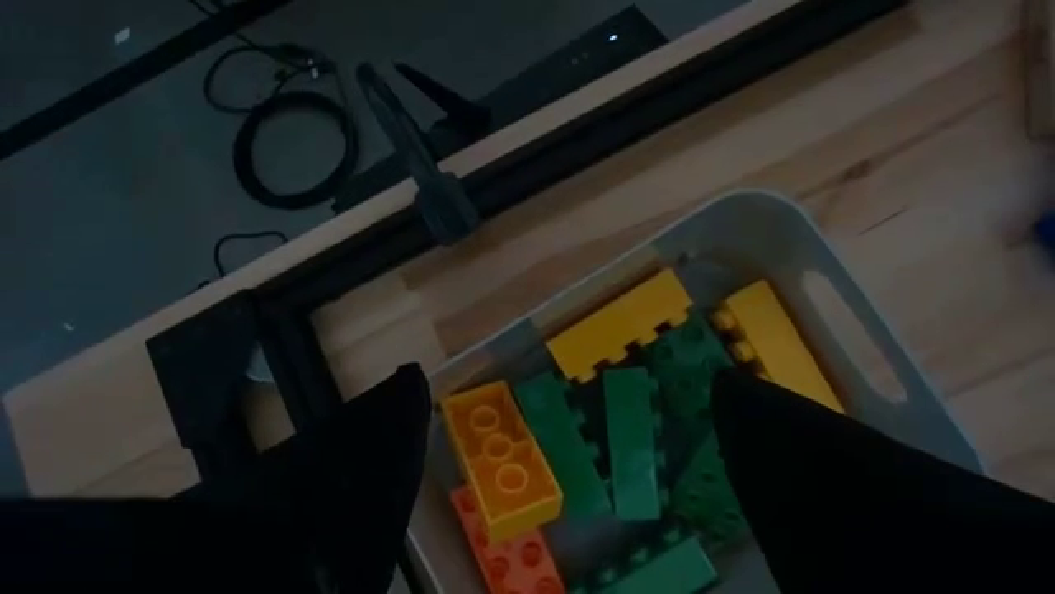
breadth of the yellow brick at [653, 304] (centimetres):
2.0
the orange-yellow brick at [506, 471] overall length (centimetres):
6.3
length of the yellow brick at [653, 304] (centimetres):
6.3
the yellow brick at [653, 304] camera distance (centimetres):
23.1
line length the orange-yellow brick at [506, 471] to the grey bin at [749, 240] (centimetres):
13.7
